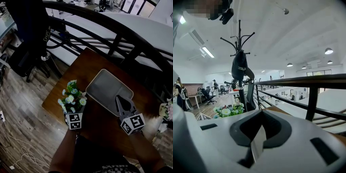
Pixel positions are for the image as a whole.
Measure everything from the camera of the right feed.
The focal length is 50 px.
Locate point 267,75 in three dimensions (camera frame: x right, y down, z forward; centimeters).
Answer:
(75.5, -106.2, 498.0)

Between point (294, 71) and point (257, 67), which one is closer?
point (257, 67)

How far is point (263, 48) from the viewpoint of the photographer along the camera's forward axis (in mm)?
3197

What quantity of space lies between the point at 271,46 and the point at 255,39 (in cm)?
126.7

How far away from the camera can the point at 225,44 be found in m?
2.16

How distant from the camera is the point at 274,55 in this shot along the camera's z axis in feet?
13.10

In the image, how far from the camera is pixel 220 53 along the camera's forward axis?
277.7 cm

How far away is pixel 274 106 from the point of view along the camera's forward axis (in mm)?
522

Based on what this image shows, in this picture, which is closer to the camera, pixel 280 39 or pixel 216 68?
pixel 280 39

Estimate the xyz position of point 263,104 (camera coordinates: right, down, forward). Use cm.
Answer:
(9.4, 45.5, 122.1)

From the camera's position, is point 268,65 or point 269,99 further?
point 269,99

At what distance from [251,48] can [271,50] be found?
63.04 inches

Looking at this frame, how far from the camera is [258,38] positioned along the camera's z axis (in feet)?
7.53

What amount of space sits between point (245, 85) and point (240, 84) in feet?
5.82

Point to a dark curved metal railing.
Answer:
(310, 80)

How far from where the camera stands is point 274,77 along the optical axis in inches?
195.46

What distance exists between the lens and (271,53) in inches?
146.91

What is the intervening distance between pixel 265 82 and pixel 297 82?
0.60 m
